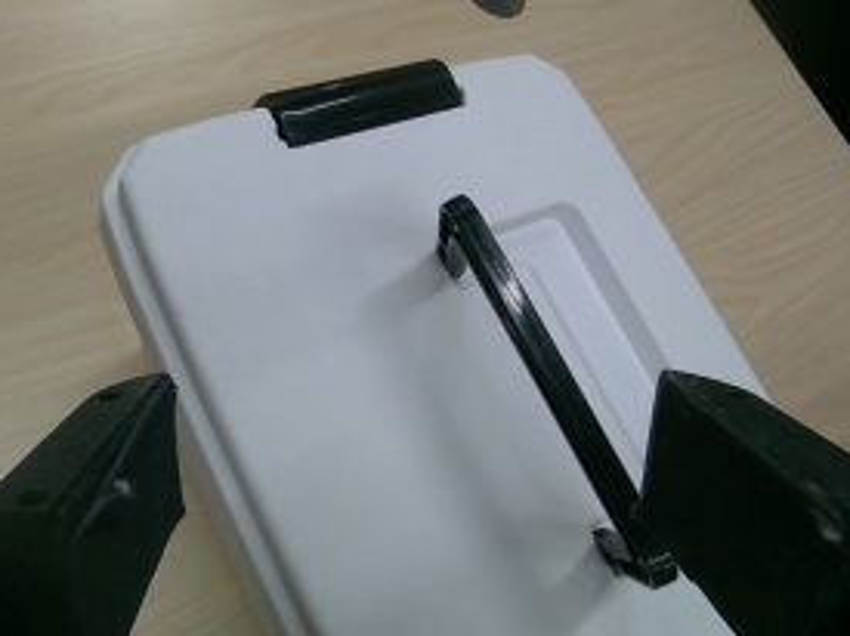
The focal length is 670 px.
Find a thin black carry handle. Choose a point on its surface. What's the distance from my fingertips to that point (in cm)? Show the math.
Where the fingertips would meet: pixel (403, 415), depth: about 11.4 cm
Thin black carry handle: pixel (632, 548), depth: about 17.0 cm
Forward = object depth - fingertip depth = 17.0 - 11.4 = 5.6 cm
Right of the fingertips: about 6.3 cm
Down from the fingertips: about 3.8 cm
Distance = sqrt(forward^2 + right^2 + down^2) = sqrt(5.6^2 + 6.3^2 + 3.8^2) = 9.2 cm
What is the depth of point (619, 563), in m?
0.184
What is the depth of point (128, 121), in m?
0.347
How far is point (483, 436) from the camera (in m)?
0.192
